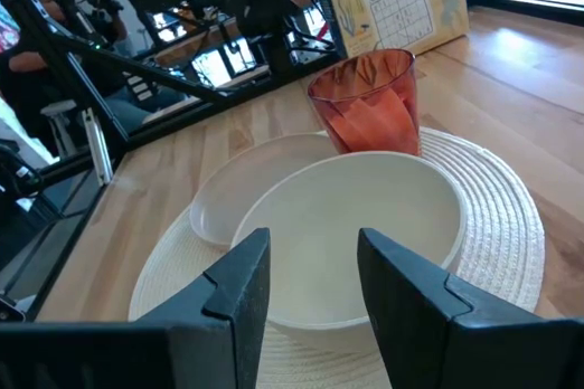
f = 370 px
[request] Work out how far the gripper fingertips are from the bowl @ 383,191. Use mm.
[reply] The separation between the fingertips and the bowl @ 383,191 measures 181 millimeters.
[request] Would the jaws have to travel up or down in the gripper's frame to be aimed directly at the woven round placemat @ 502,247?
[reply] In the tool frame, the vertical direction toward the woven round placemat @ 502,247 is down.
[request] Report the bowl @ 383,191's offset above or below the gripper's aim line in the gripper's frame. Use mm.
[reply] For the arm to point straight at the bowl @ 383,191, its up/down shift in the tool frame is 44 millimeters down.
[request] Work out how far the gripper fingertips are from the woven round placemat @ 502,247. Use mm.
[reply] The separation between the fingertips and the woven round placemat @ 502,247 measures 204 millimeters.
